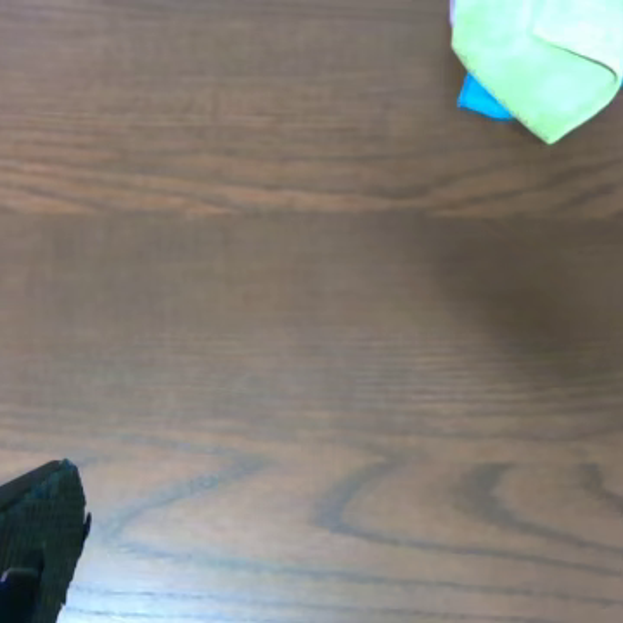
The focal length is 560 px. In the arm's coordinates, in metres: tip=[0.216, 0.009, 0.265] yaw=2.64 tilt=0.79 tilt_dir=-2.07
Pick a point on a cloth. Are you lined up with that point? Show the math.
Cloth: pixel (542, 49)
Going straight down, the gripper lands at: (355, 521)
Offset right in the picture ≈ 0.142 m
Offset up in the picture ≈ 0.334 m
Picture right, in the arm's axes = (cos(yaw), sin(yaw)) = (cos(2.64), sin(2.64)) = (-0.877, 0.481)
Picture up, in the arm's axes = (-sin(yaw), cos(yaw)) = (-0.481, -0.877)
Move = offset right * picture right + offset up * picture up = 0.142 * (-0.877, 0.481) + 0.334 * (-0.481, -0.877) = (-0.285, -0.225) m
Goal = tip + move = (0.216, 0.009) + (-0.285, -0.225) = (-0.069, -0.216) m
Distance to move = sqrt((-0.285)^2 + (-0.225)^2) = 0.363 m
Lined up (within 0.02 m)? 0.363 >= 0.02, so no
